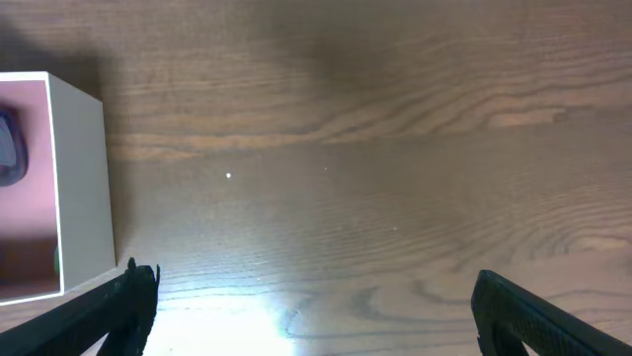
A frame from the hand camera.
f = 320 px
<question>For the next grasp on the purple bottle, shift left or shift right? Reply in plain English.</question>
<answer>For alignment with the purple bottle, the direction of travel is left.</answer>
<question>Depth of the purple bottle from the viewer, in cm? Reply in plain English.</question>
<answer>The purple bottle sits 33.4 centimeters from the camera.</answer>
